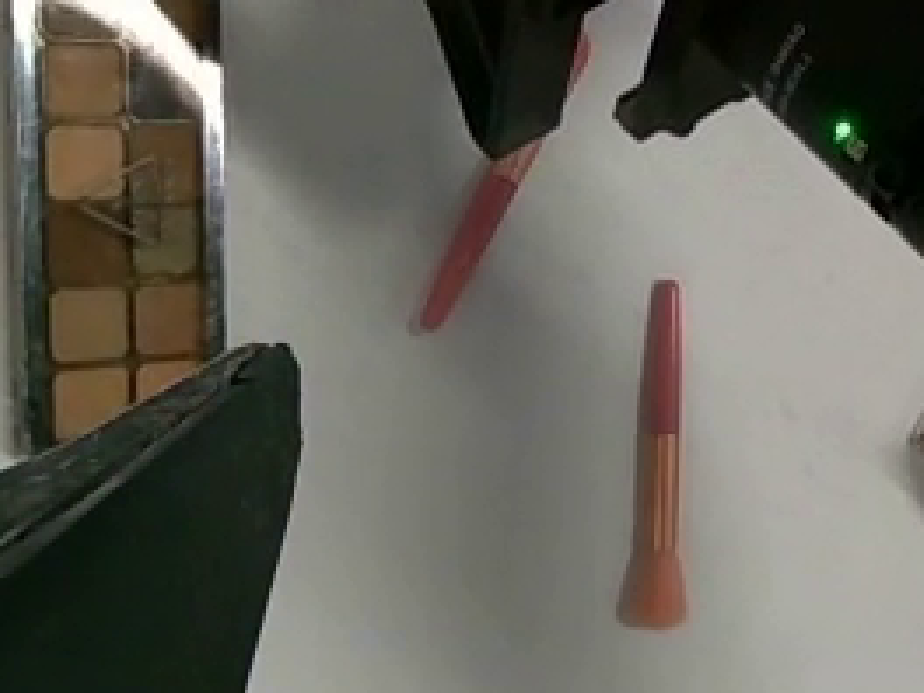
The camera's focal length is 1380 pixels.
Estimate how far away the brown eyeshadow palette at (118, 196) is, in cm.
34.2
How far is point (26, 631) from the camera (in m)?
0.089
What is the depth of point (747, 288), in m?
0.482
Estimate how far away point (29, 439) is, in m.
0.348
